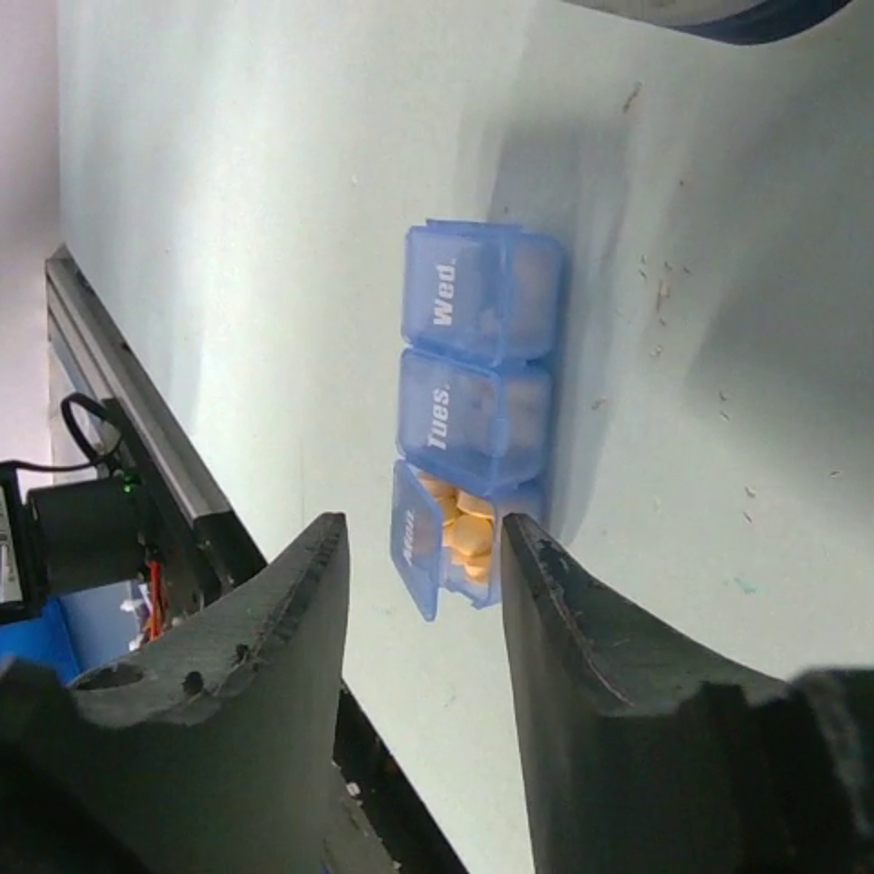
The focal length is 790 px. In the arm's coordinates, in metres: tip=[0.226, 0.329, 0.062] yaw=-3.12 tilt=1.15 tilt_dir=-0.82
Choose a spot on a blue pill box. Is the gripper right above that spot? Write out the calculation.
Blue pill box: pixel (470, 408)
Where the gripper would land: (598, 500)
Offset right in the picture ≈ -0.018 m
Offset up in the picture ≈ 0.020 m
Picture right, in the arm's axes = (cos(yaw), sin(yaw)) = (cos(-3.12), sin(-3.12)) = (-1.000, -0.022)
Picture up, in the arm's axes = (-sin(yaw), cos(yaw)) = (0.022, -1.000)
Move = offset right · picture right + offset up · picture up = -0.018 · (-1.000, -0.022) + 0.020 · (0.022, -1.000) = (0.018, -0.020) m
New position = tip + move = (0.226, 0.329) + (0.018, -0.020) = (0.244, 0.309) m
Distance to move = √(0.018² + (-0.020)²) = 0.027 m
Lined up (within 0.02 m)? 0.027 ≥ 0.02, so no
